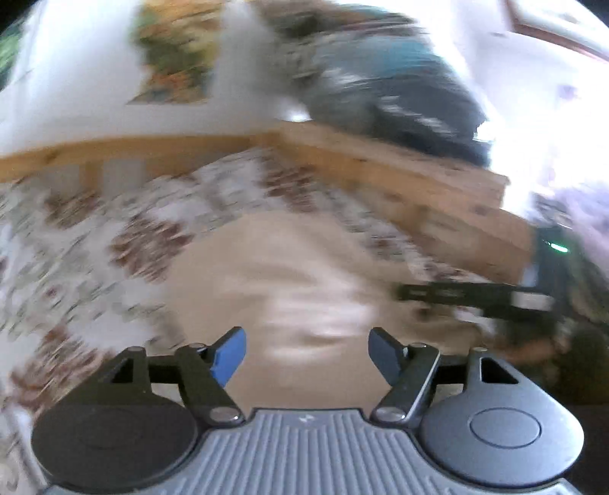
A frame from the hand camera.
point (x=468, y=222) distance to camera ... 0.503m
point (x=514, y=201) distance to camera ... 0.456m
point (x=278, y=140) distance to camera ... 0.825m
